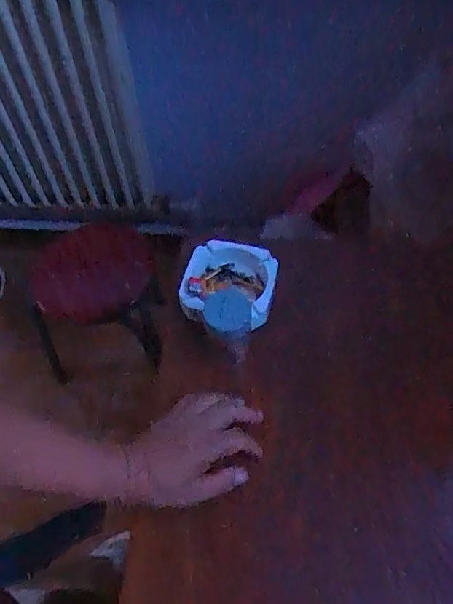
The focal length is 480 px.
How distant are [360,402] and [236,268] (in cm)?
21.9

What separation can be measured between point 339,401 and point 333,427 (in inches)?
1.28

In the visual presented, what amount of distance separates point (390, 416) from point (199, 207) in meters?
0.322

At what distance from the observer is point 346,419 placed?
56.6 centimetres

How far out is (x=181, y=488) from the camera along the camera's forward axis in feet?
1.373

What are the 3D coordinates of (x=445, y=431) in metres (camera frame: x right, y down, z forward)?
(0.236, 0.140, 0.513)

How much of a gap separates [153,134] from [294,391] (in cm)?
36.9

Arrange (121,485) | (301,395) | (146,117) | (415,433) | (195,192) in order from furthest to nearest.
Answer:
(301,395) → (415,433) → (195,192) → (121,485) → (146,117)

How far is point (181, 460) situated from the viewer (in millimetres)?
414

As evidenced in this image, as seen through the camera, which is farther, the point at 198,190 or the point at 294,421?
the point at 294,421

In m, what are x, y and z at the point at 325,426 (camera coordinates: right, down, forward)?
(0.118, 0.147, 0.564)

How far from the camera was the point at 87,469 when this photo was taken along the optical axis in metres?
0.398

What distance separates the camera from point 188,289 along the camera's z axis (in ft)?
1.815

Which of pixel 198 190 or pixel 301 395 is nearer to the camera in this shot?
pixel 198 190

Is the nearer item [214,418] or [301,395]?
[214,418]

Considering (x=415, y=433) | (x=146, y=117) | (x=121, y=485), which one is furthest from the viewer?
(x=415, y=433)

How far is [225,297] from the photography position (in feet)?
1.622

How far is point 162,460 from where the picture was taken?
16.17 inches

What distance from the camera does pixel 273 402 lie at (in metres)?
0.582

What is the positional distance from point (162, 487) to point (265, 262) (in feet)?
0.939

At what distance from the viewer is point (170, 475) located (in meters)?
0.414

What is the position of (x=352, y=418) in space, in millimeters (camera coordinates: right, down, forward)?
(150, 138, 565)

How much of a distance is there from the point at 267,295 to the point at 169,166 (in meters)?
0.217
